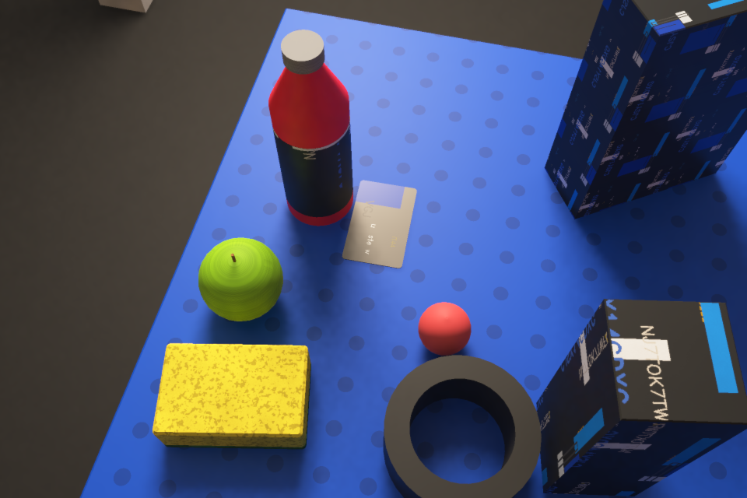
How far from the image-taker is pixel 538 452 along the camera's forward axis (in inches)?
20.03

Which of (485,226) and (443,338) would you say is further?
(485,226)

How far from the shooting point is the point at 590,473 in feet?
1.571

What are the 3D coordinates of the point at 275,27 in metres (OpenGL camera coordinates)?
(-0.223, 0.501, -1.633)

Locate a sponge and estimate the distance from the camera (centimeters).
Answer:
[233, 396], 53.9 centimeters

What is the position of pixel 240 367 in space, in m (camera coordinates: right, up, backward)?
(-0.101, -0.091, -0.550)

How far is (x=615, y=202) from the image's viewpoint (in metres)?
0.660

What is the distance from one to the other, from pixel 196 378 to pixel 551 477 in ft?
0.890

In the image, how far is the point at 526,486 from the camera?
1.784ft

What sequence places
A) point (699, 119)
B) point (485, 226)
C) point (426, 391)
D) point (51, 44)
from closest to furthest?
1. point (426, 391)
2. point (699, 119)
3. point (485, 226)
4. point (51, 44)

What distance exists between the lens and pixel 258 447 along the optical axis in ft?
1.819

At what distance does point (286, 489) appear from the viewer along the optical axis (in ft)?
1.781

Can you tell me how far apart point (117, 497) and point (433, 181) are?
0.379 meters

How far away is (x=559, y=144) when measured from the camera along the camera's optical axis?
2.109 feet

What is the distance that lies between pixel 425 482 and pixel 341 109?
277 mm

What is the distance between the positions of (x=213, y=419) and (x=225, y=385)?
2.6cm

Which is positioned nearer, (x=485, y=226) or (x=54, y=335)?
(x=485, y=226)

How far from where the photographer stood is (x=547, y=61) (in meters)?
0.754
